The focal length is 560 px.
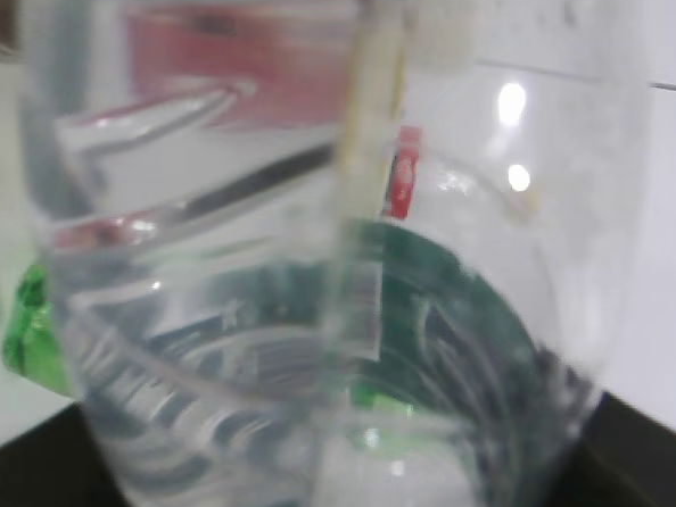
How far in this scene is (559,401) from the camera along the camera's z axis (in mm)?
80

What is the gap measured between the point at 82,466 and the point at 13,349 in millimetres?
194

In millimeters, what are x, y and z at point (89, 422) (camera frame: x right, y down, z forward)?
(-33, 23, 77)

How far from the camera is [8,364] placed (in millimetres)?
236

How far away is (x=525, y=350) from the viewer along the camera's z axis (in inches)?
3.70

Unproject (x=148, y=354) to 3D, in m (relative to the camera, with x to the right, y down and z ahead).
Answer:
(-0.032, 0.017, 0.097)

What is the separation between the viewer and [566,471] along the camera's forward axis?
71mm

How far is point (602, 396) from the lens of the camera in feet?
0.264

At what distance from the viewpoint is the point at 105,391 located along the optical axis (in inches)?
3.40

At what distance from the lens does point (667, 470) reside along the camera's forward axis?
0.062 meters

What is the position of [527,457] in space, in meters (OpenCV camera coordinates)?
(0.029, 0.031, 0.086)

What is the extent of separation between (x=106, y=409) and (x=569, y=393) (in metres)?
0.066

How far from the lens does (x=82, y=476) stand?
6.5 centimetres

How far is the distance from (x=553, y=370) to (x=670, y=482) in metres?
0.030

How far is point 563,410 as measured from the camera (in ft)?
0.254
